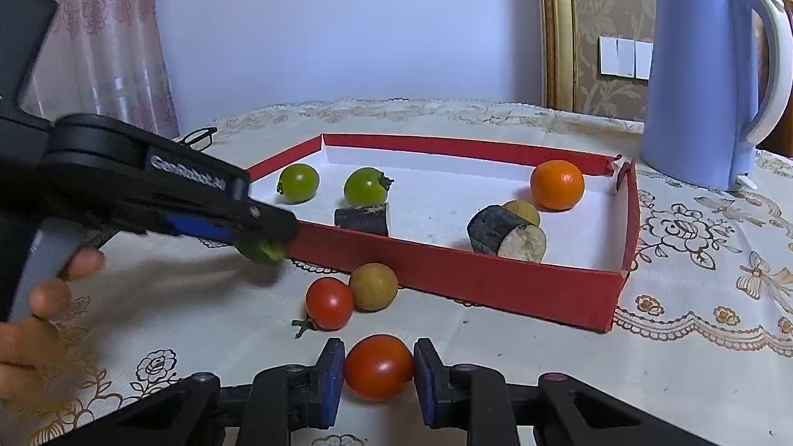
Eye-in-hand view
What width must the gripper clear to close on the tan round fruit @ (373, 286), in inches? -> 1 inch
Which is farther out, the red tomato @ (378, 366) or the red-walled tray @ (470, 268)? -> the red-walled tray
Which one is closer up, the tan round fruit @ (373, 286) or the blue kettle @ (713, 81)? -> the tan round fruit
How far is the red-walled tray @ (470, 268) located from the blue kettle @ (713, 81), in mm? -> 345 millimetres
